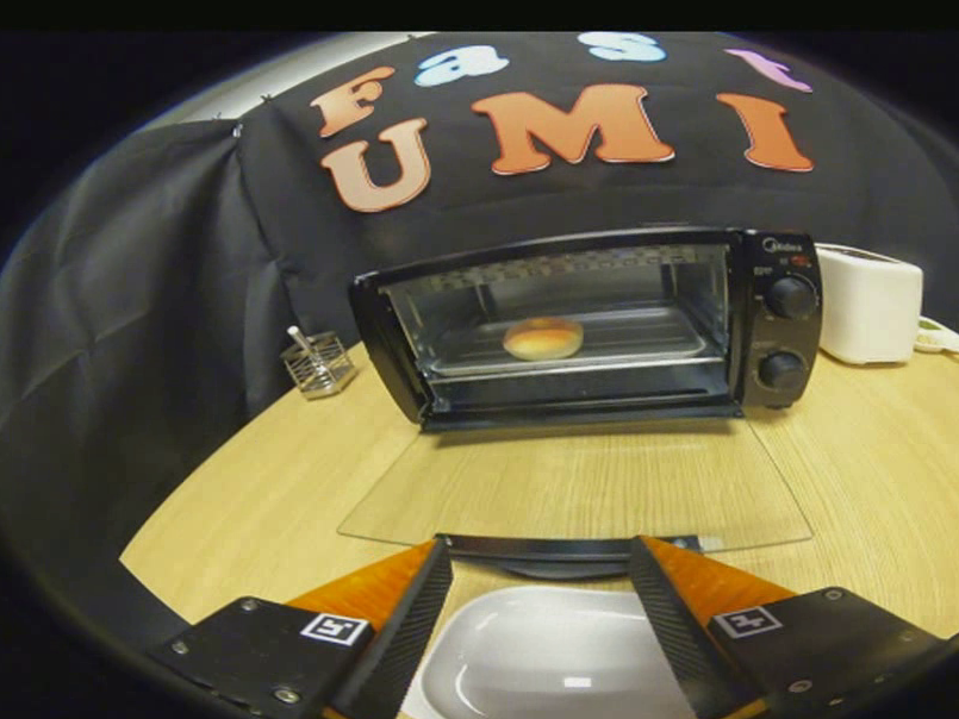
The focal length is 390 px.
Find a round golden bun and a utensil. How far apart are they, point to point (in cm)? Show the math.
Round golden bun: at (543, 338), depth: about 34.5 cm
Utensil: at (317, 362), depth: about 60.6 cm
Offset in the image plane: about 39.4 cm
Depth offset = 60.6 - 34.5 = 26.1 cm
Total distance = sqrt(offset in the image plane^2 + depth offset^2) = sqrt(39.4^2 + 26.1^2) = 47.3 cm
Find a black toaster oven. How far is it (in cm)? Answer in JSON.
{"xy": [772, 312], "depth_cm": 25.0}
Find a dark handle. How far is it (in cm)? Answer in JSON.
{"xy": [556, 551], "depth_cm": 19.8}
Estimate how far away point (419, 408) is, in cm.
38.1
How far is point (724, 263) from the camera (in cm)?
24.7
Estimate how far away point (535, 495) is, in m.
0.31
